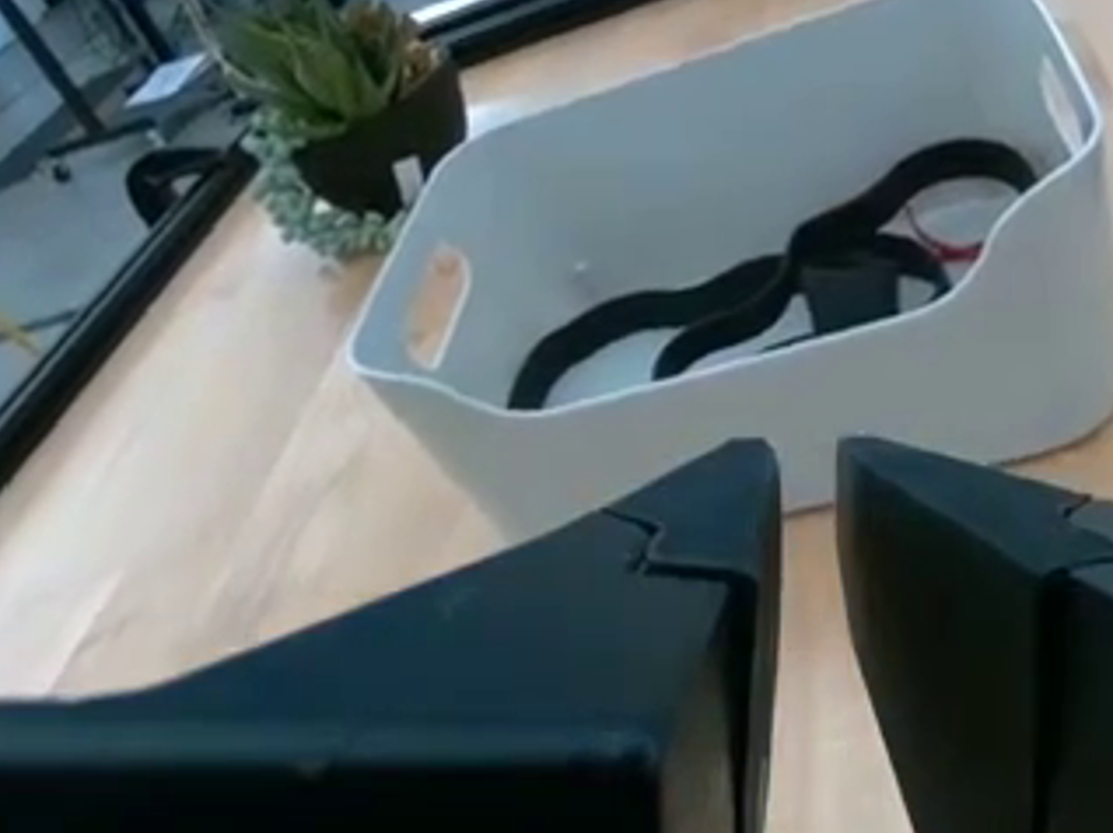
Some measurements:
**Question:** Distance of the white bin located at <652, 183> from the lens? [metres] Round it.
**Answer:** The white bin located at <652, 183> sits about 0.39 metres away.

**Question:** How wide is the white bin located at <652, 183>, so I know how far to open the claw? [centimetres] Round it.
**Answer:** Looks like 18 centimetres.

